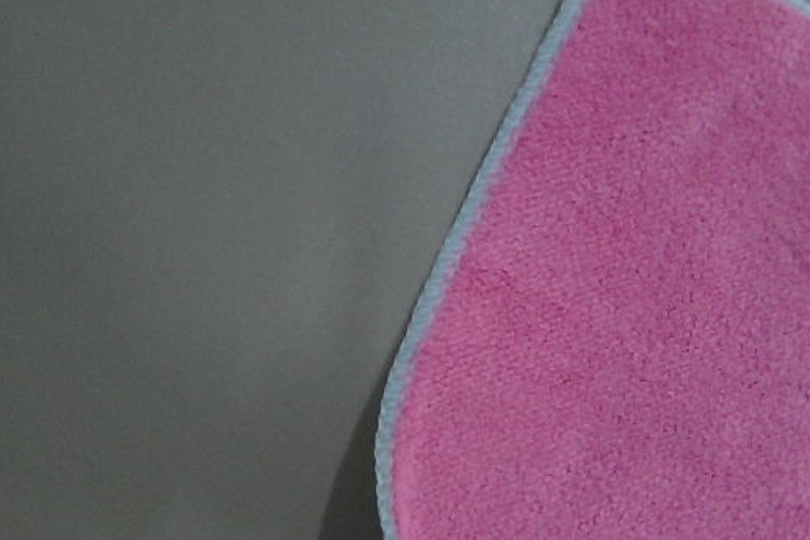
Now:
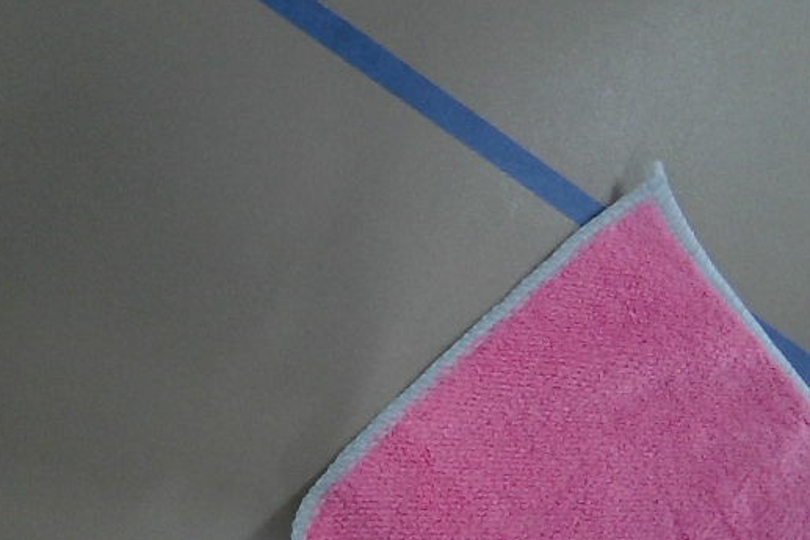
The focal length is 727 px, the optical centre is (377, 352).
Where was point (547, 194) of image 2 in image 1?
out of view
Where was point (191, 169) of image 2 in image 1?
out of view
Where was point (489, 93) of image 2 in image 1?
out of view
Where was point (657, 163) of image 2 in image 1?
out of view
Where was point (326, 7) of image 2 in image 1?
out of view
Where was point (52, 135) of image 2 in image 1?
out of view
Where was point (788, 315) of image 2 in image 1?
out of view
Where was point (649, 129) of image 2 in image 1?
out of view
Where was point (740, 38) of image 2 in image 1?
out of view
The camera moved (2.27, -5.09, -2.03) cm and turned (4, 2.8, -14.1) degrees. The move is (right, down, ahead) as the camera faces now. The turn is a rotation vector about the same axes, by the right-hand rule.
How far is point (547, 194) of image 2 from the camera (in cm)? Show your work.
In image 1: out of view, so can't triangulate
Depth by eye ~ 22.8 cm
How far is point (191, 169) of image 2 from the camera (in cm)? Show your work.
In image 1: out of view, so can't triangulate
Depth by eye ~ 19.8 cm
